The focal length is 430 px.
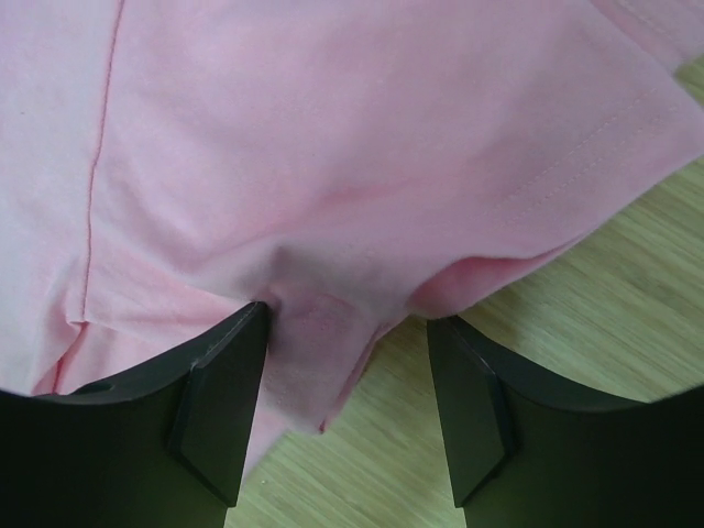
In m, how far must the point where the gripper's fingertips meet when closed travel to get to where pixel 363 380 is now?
0.028

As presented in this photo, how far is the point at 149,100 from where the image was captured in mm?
162

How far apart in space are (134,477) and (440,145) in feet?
0.387

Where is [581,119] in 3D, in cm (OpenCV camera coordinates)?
(6.8, -4.3, 12.8)

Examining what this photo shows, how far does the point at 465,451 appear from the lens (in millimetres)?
102

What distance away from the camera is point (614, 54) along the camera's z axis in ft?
0.402

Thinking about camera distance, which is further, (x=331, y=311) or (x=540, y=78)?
(x=331, y=311)

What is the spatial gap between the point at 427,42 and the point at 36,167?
16.4cm

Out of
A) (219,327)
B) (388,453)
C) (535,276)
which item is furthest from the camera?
(388,453)

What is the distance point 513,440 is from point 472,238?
0.072 metres

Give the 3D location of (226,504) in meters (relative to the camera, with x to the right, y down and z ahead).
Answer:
(-0.031, 0.059, 0.105)

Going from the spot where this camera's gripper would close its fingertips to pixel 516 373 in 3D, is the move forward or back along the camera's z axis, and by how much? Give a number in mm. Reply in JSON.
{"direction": "back", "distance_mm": 62}

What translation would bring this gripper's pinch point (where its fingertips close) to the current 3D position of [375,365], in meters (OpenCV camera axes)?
(0.011, 0.019, 0.008)

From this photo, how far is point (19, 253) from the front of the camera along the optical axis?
186 millimetres

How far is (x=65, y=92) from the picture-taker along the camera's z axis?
0.556 ft

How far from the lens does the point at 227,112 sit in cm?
15.5

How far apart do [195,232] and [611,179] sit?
0.464 ft

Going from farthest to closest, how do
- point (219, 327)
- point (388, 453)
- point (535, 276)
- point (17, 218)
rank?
point (17, 218), point (388, 453), point (535, 276), point (219, 327)

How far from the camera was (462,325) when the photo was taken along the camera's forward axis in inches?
4.84

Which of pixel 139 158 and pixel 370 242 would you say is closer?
pixel 370 242

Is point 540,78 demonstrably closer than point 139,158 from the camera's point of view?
Yes

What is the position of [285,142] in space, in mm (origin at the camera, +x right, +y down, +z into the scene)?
(-24, -42, 149)

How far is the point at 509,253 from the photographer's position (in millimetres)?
131

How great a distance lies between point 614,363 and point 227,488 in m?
0.123

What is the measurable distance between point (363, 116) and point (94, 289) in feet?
0.428

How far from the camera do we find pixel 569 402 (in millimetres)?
69

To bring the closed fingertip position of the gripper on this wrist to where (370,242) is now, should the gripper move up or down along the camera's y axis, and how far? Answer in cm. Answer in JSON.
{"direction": "up", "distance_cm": 2.5}
